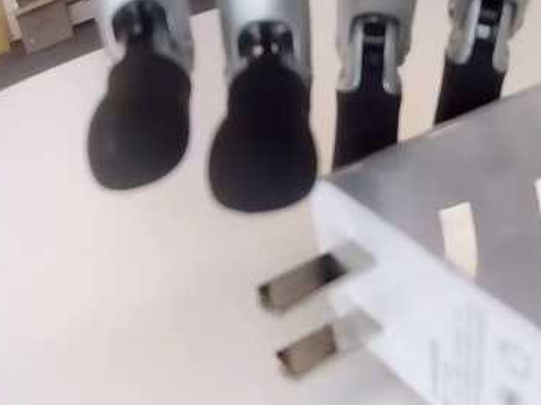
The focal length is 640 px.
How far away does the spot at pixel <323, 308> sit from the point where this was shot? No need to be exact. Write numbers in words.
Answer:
Twelve centimetres.
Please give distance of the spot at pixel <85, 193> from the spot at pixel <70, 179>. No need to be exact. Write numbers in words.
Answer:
Two centimetres.
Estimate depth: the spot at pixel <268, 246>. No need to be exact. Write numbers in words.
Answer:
Fourteen centimetres.
